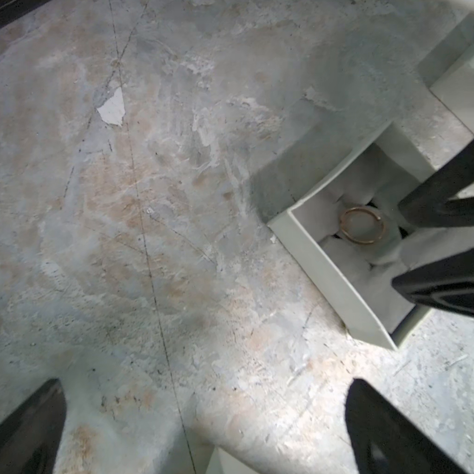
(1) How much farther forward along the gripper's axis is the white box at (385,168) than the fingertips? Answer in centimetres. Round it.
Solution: ~9 centimetres
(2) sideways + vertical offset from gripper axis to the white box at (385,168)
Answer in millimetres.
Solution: 94 millimetres right and 34 millimetres up
